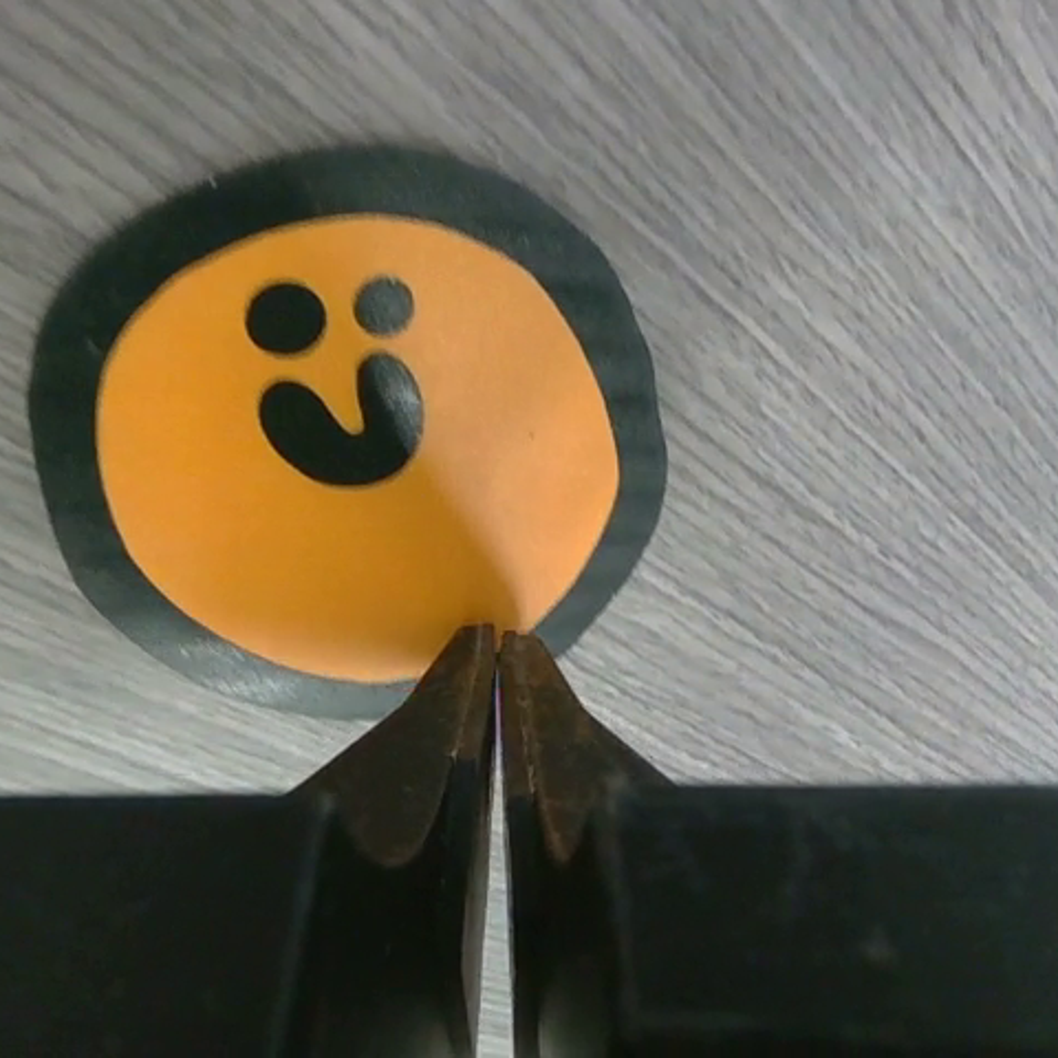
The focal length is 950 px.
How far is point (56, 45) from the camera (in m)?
0.097
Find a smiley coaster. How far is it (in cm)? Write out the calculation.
Pixel: (349, 441)
Edge pixels: (56, 534), (636, 324)
Span in pixels = √((636 − 56)² + (534 − 324)²) = 617 px
Physical span ≈ 8.2 cm
Distance from the camera = focal length × physical span ÷ span in pixels = 950 × 8.2 ÷ 617 = 12.6 cm
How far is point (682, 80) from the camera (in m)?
0.121
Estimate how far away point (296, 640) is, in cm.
14.0
